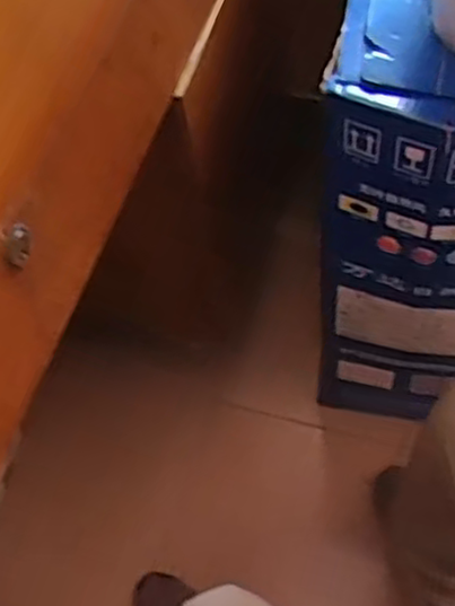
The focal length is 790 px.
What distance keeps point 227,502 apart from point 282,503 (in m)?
0.085

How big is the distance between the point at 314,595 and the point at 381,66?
33.79 inches

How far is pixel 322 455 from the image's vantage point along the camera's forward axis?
3.901 ft

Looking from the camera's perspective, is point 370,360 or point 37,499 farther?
point 37,499

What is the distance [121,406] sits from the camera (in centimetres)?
113.4

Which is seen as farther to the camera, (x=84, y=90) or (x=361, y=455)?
(x=361, y=455)

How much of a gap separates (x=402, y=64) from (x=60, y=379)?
2.183ft

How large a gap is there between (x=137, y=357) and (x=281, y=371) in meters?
0.209

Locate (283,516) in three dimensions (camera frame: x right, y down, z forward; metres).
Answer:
(0.087, 0.329, 1.202)

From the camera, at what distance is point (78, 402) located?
111.7 centimetres

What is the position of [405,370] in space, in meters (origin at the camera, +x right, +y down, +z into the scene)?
(0.229, 0.087, 0.998)

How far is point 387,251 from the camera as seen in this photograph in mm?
780

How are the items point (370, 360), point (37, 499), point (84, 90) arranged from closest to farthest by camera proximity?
point (84, 90)
point (370, 360)
point (37, 499)

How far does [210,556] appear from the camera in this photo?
3.907 feet

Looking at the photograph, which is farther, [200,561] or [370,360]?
[200,561]

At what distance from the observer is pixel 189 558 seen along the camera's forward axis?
46.83 inches

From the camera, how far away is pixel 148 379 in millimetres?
1120

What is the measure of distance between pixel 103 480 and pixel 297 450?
29.2 cm

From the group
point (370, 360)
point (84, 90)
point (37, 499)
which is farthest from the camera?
point (37, 499)

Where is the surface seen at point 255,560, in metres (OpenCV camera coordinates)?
(0.044, 0.397, 1.203)

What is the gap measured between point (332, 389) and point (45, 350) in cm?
61.2

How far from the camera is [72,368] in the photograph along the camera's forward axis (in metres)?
1.098

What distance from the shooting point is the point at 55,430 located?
3.683 feet
